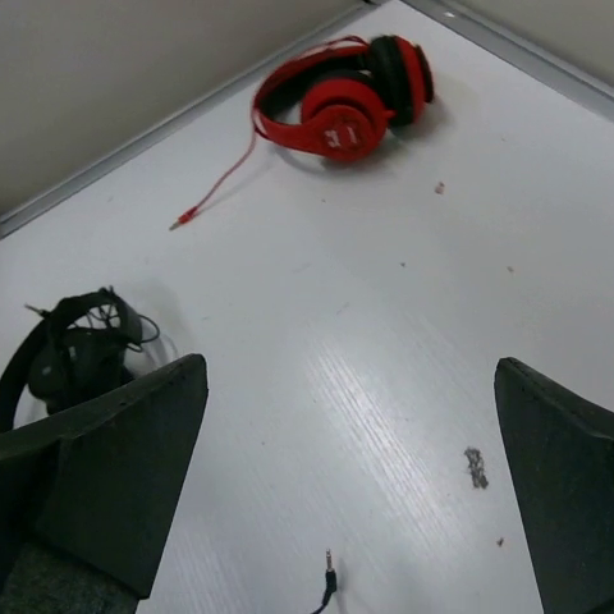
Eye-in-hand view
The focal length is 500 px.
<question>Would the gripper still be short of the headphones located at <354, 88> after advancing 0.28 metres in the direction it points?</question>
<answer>Yes</answer>
